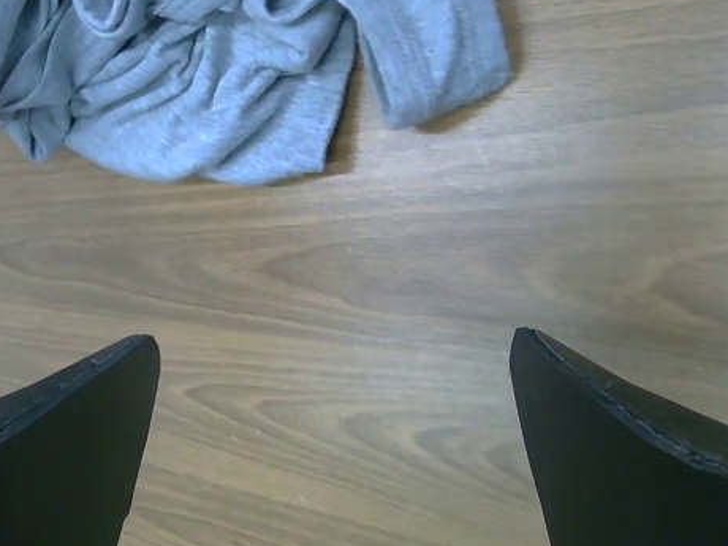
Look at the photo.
Operator: Which of these two is further from the camera: point column 249, row 181, point column 537, row 198? Answer in a sentence.
Robot: I think point column 249, row 181.
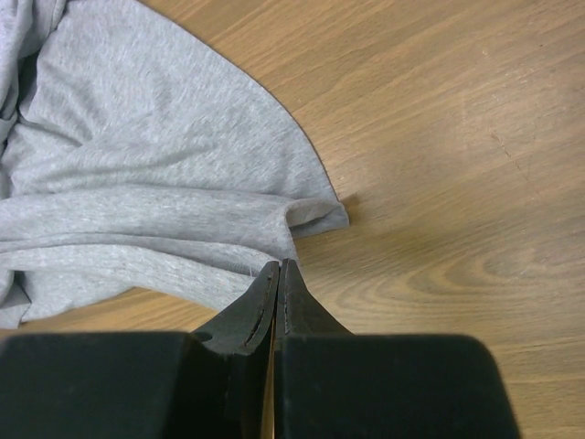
Operator: Which of these two is further from the camera: point column 571, row 48, point column 228, row 111? Answer in a sentence.
Robot: I think point column 228, row 111.
